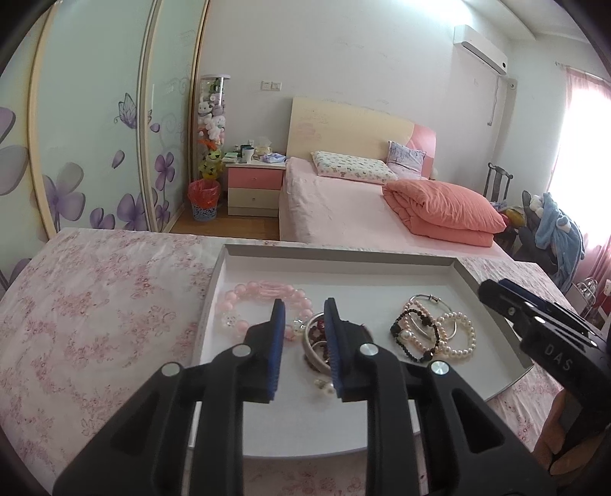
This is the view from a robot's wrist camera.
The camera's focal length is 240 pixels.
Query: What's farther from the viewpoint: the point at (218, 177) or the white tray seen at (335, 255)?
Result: the point at (218, 177)
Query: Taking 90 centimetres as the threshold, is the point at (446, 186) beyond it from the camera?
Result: yes
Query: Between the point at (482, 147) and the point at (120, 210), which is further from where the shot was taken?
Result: the point at (482, 147)
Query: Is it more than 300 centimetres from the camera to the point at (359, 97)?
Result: no
